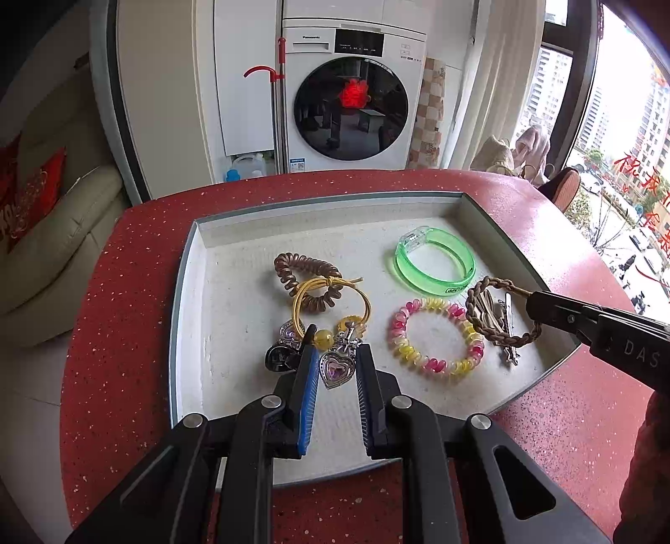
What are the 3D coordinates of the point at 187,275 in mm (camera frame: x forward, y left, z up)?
(175, 116, 8)

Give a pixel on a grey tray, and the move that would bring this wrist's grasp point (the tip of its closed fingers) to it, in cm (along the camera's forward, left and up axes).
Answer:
(183, 293), offset (3.3, 11.1, 3.0)

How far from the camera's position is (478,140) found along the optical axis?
2.957 feet

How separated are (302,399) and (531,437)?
7.22 inches

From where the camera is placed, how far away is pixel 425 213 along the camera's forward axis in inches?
10.71

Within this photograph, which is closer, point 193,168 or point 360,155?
point 193,168

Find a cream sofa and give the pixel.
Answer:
[55,234]

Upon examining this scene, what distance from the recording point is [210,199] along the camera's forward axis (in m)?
0.29

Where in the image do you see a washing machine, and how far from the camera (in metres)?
(351, 93), 0.848 metres

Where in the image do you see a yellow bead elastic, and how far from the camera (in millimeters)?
(331, 301), 183 millimeters

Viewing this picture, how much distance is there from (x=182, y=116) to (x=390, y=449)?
2.921 ft

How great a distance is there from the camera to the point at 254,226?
0.23 m

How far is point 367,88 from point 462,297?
104.7cm

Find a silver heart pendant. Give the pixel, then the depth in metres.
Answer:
(336, 371), 0.126 metres

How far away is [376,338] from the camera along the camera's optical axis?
0.585 ft

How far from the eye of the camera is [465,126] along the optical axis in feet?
3.04

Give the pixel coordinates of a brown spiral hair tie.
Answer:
[301, 271]

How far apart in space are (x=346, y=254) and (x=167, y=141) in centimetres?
79.1

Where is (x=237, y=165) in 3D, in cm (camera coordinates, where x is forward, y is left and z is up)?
(102.1, 45.5, 54.9)

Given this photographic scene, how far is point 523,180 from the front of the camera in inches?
16.25

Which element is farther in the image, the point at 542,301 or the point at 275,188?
the point at 275,188

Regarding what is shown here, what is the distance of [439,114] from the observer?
1013 mm

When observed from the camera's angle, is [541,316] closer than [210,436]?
No
